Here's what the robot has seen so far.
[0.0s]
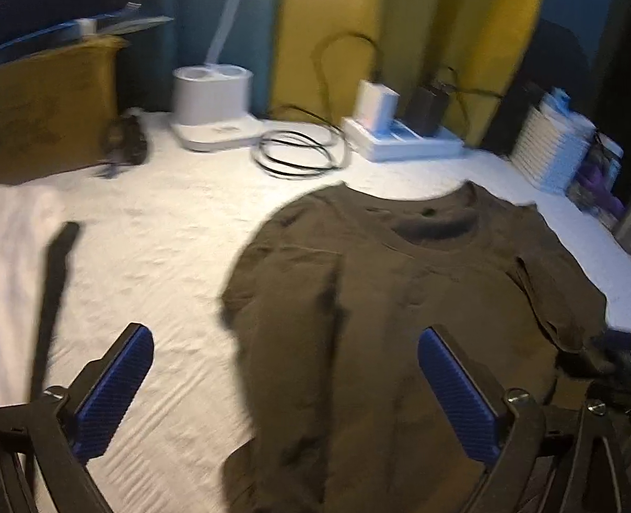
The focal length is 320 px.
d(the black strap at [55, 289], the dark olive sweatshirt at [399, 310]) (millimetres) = 241
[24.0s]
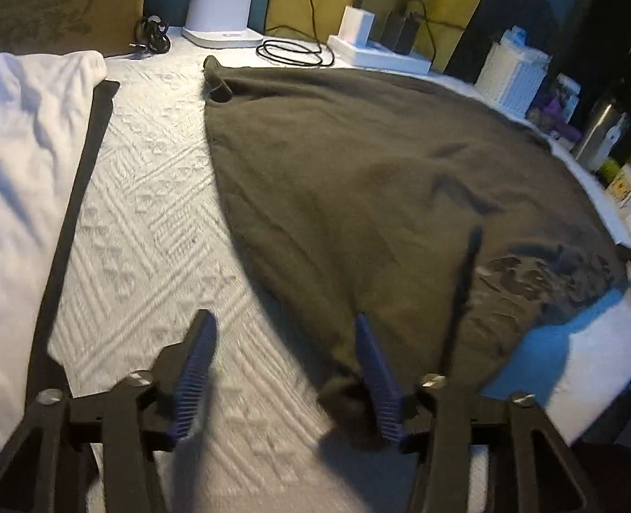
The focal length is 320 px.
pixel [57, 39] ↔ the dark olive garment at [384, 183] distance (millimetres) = 371
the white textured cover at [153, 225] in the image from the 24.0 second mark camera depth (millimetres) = 155
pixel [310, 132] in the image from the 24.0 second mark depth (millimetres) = 217
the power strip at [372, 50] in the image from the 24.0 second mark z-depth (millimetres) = 407
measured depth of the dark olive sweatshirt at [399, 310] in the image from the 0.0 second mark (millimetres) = 218
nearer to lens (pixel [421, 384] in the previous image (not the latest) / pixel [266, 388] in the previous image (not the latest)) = pixel [266, 388] in the previous image (not the latest)
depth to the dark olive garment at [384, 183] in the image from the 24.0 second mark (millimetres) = 190
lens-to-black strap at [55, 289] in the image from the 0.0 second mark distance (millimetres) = 163
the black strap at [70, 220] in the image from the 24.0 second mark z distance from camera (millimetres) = 136
